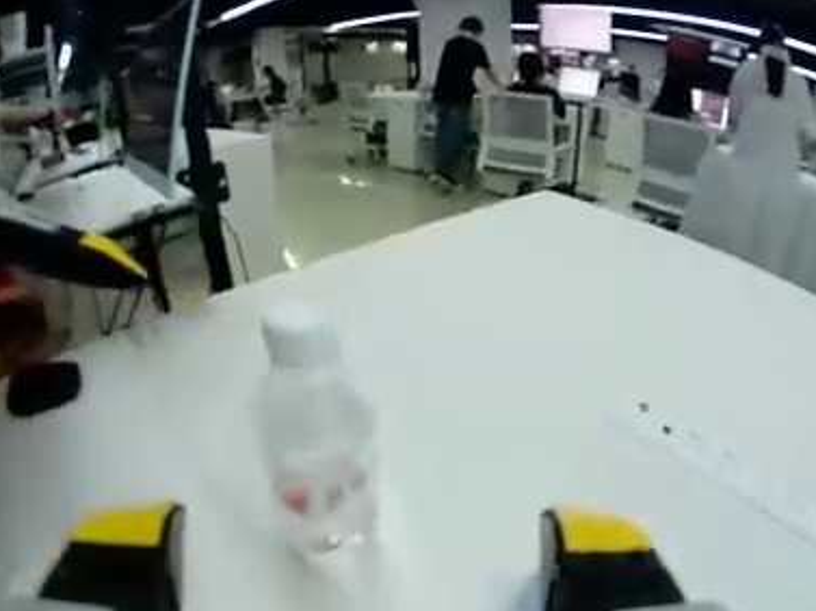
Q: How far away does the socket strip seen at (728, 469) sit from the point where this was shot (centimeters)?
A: 27.7 centimeters
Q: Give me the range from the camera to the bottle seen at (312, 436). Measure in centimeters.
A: 19.5 centimeters
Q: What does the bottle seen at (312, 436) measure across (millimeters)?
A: 56 millimeters
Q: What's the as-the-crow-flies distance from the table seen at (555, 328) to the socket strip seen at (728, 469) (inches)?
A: 10.1 inches
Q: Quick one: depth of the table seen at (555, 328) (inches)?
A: 19.0 inches
